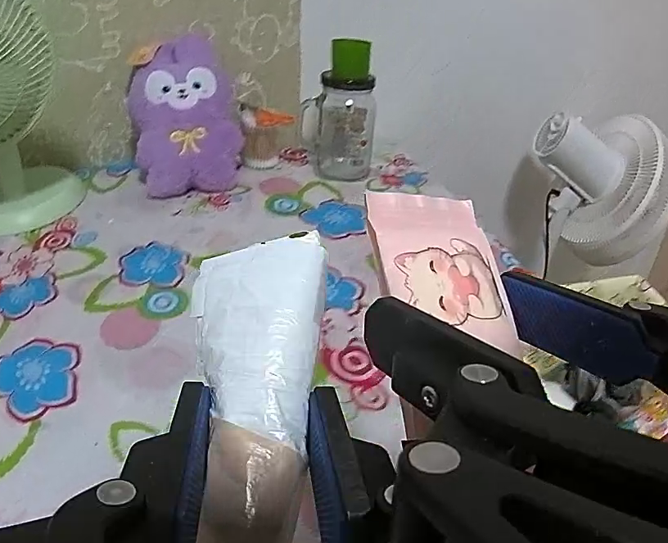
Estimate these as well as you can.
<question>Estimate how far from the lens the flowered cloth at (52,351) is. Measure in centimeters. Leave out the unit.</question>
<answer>36.6</answer>
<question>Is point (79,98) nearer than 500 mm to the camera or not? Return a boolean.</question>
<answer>false</answer>
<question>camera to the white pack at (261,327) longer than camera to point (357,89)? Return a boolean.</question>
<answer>false</answer>
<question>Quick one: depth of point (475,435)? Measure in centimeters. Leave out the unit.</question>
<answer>7.4</answer>
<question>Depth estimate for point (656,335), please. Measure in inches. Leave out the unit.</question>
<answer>4.4</answer>
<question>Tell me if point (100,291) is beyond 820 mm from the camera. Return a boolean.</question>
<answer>false</answer>
